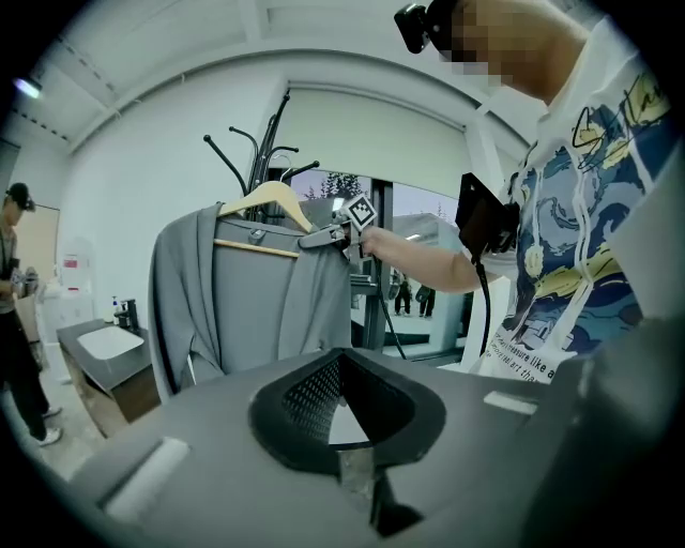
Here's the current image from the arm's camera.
the garment at (x=247, y=311) distance from viewpoint - 14.9 inches
the spot at pixel (x=339, y=163) depth from viewpoint - 33.2 inches
the spot at pixel (x=375, y=174) range from camera - 34.2 inches
